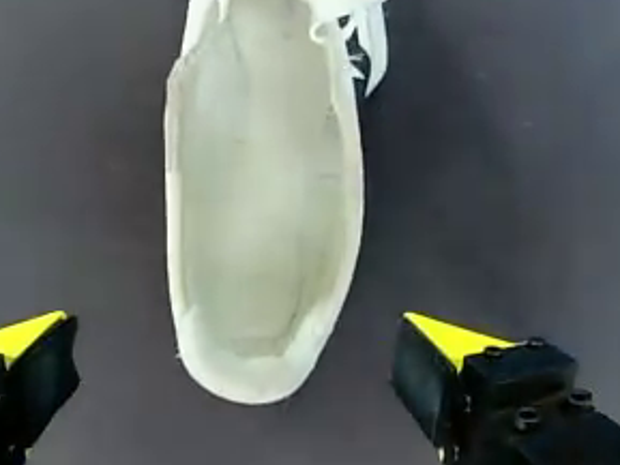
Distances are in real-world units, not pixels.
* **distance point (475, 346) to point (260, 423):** 211 mm
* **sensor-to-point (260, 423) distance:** 267 mm
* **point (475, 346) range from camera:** 90 mm
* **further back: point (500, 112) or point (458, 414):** point (500, 112)
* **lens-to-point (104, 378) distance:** 259 mm
